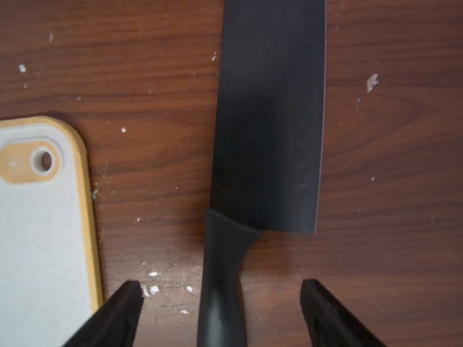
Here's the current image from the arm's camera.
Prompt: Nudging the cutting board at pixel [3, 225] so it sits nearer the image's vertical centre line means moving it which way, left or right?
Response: Right

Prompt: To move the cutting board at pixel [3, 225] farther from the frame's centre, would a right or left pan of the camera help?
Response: Right

